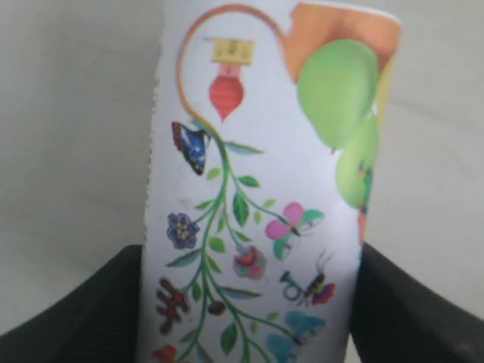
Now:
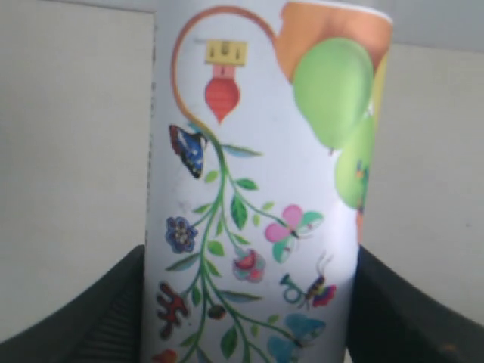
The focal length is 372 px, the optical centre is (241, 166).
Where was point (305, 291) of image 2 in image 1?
moved
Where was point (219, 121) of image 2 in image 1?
moved
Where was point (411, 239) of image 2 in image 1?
out of view
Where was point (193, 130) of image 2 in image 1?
moved
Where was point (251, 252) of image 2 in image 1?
moved
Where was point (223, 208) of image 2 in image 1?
moved
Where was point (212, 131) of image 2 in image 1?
moved
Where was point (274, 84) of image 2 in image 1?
moved
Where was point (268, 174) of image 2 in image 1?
moved
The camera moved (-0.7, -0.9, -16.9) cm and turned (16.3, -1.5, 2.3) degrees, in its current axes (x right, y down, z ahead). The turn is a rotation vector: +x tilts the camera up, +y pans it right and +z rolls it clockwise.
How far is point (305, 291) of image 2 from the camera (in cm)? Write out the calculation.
Same point in image 1: it moved, so can't triangulate
Depth ≈ 8.5 cm
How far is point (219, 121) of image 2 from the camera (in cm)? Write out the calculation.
Same point in image 1: it moved, so can't triangulate
Depth ≈ 7.9 cm
